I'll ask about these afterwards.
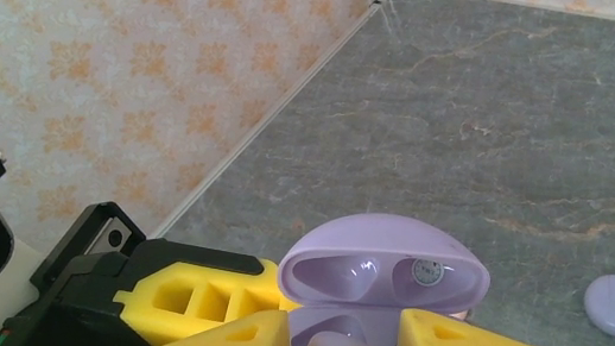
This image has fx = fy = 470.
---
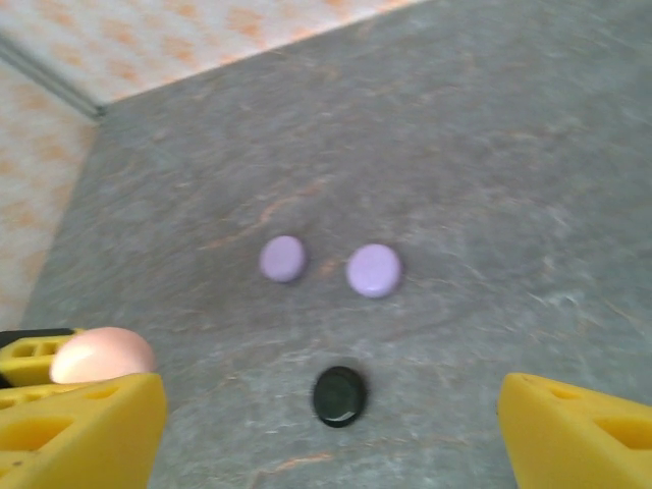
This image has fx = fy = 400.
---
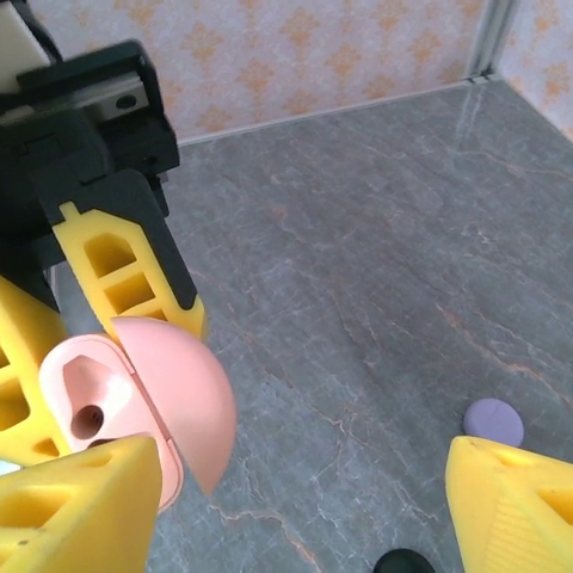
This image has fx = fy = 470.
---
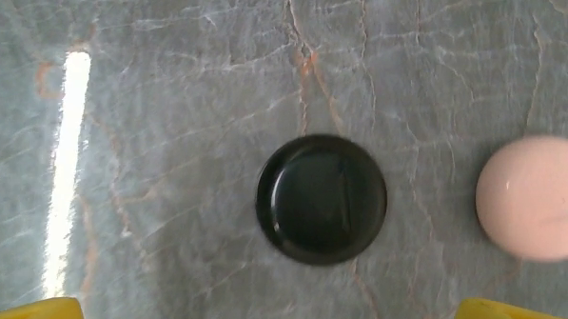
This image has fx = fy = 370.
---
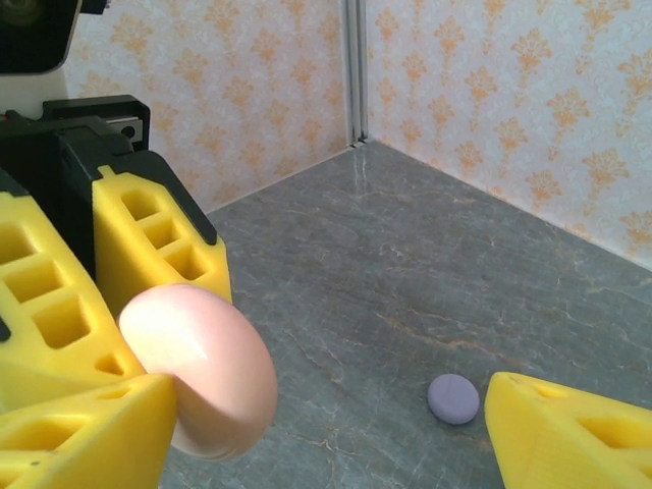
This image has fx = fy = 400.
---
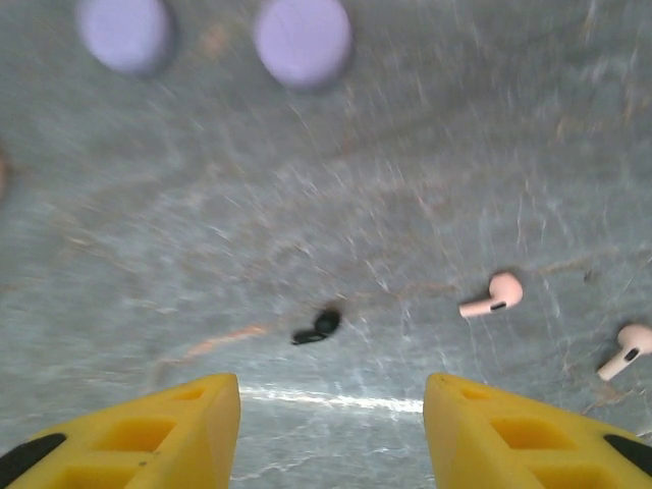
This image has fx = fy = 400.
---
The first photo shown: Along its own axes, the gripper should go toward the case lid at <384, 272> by 8 mm right and 4 mm up.
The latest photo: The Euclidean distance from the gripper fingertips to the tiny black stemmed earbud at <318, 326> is 130 mm.
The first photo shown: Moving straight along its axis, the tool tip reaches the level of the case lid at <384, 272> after 12 mm.
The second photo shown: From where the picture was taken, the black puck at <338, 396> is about 328 mm away.
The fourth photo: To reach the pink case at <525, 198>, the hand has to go right.
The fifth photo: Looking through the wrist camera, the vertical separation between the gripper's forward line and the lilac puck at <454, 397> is 236 mm down.
